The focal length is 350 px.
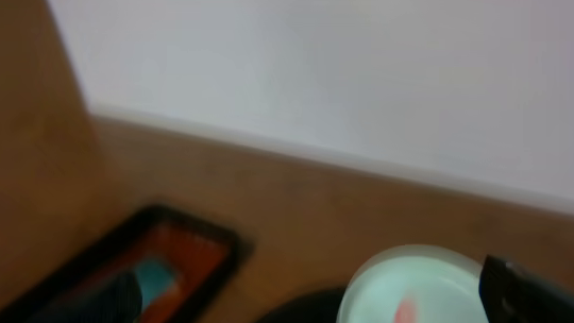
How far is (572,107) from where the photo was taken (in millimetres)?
478

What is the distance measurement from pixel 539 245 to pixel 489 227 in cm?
6.6

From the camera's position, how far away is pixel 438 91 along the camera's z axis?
1.786 ft

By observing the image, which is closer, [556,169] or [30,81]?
[556,169]

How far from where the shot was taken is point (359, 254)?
0.481 metres

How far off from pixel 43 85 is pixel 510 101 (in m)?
1.024

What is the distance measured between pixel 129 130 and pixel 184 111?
0.508 ft

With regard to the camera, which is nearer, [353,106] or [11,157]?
[353,106]

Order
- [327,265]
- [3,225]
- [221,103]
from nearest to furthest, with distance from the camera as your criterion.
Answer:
1. [327,265]
2. [3,225]
3. [221,103]

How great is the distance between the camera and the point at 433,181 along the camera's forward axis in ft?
1.991

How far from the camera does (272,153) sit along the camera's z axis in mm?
722

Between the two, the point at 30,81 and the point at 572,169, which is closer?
the point at 572,169

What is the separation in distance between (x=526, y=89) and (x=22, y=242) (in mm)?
802

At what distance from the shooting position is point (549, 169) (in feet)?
1.742

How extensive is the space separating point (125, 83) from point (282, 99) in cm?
44.0

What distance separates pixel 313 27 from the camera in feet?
1.893

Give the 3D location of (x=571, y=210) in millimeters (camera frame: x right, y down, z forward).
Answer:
(446, 78, 519)

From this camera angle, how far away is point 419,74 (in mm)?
543

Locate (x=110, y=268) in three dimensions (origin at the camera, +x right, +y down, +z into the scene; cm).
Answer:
(-24.5, 14.9, 48.4)

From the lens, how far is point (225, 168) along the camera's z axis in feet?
2.255

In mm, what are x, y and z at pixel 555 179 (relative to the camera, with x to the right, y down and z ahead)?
(431, 28, 532)

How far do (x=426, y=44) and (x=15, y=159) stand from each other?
2.840 feet

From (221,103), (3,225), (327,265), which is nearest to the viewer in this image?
(327,265)
